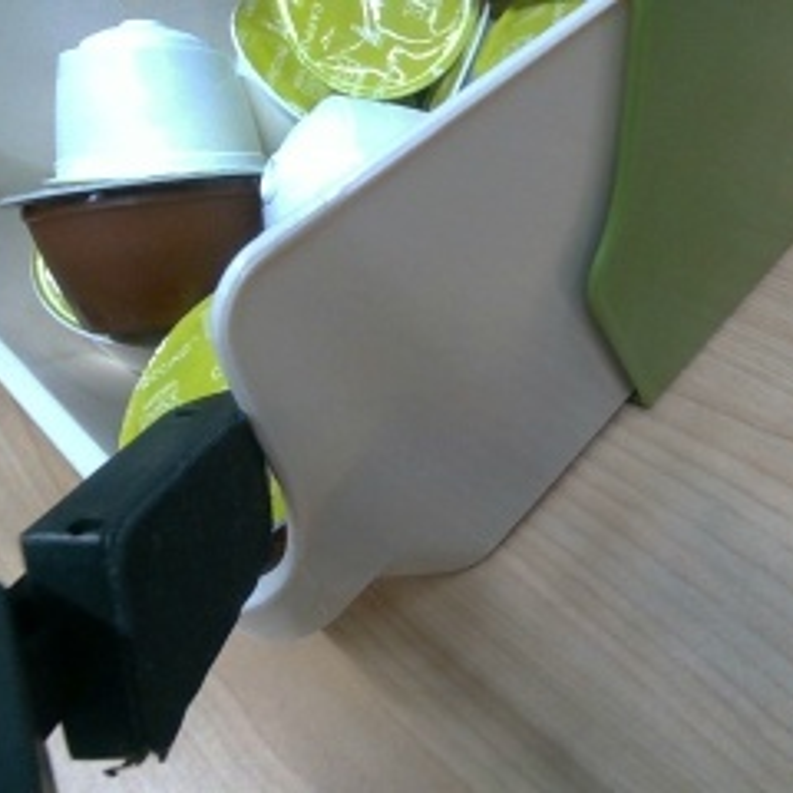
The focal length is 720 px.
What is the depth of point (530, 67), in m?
0.084
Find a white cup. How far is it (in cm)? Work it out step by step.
Location: (153, 117)
Endpoints: (57, 103), (245, 93)
Span in pixels = √((245 − 57)² + (103 − 93)²) = 188 px
Actual span ≈ 4.3 cm
Distance = focal length × actual span / span in pixels = 720 × 4.3 / 188 = 16.5 cm
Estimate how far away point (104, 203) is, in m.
0.157
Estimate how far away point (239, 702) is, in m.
0.159
